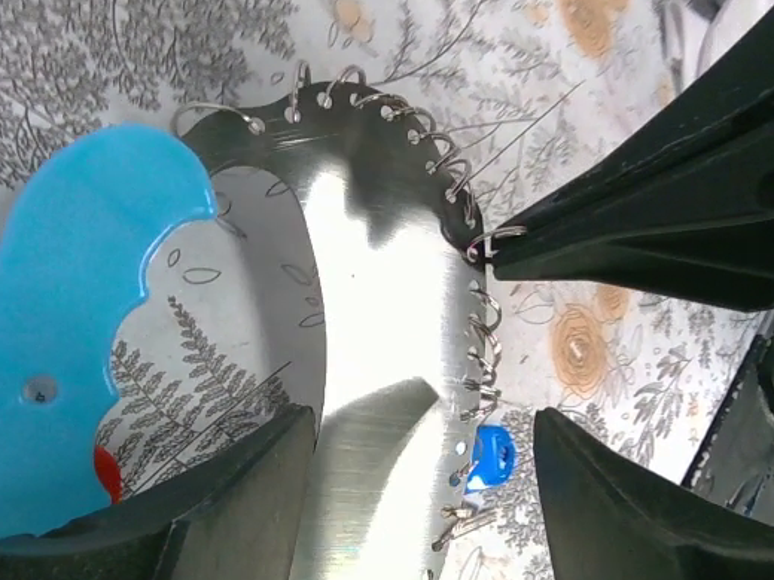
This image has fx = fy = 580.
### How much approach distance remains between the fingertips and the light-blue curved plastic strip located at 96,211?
1.4 cm

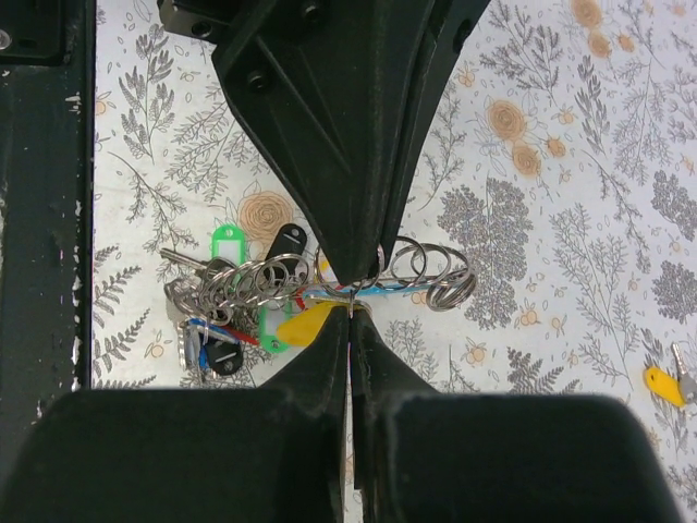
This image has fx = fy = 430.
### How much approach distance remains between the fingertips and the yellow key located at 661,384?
7.6 cm

